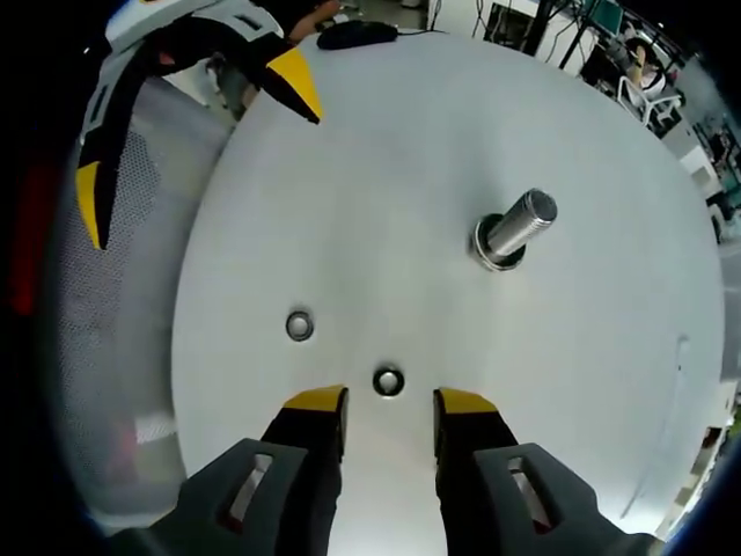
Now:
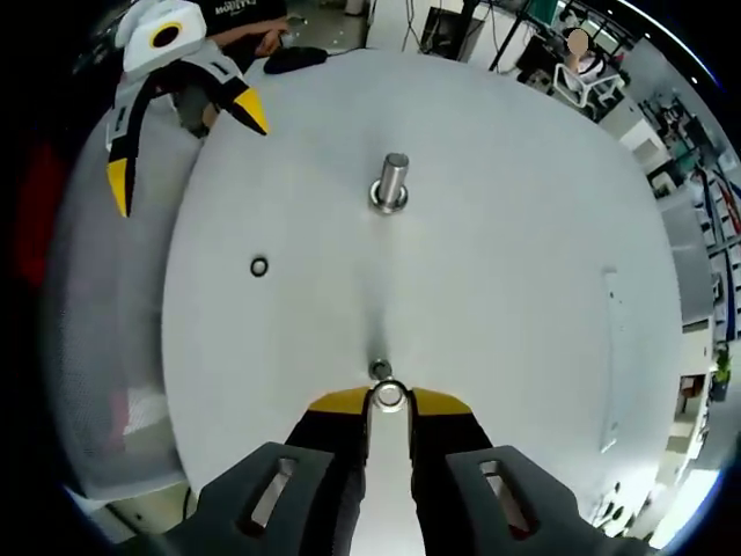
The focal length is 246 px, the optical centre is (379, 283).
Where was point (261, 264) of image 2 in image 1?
[301, 322]
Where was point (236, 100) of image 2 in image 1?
[271, 64]
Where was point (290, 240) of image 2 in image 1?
[346, 292]
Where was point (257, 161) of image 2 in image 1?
[304, 161]
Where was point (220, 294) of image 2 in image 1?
[242, 352]
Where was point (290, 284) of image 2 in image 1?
[342, 359]
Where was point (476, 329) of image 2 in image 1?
[562, 426]
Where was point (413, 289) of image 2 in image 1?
[509, 380]
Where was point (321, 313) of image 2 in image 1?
[383, 405]
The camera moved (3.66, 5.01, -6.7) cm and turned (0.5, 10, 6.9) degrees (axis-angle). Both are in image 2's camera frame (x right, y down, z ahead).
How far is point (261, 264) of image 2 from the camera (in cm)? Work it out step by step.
Same point in image 1: (301, 322)
Lens distortion: too large to triangulate
Estimated depth ~ 20.3 cm
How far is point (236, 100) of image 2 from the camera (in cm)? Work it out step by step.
Same point in image 1: (271, 64)
Lens distortion: too large to triangulate
Estimated depth ~ 13.6 cm
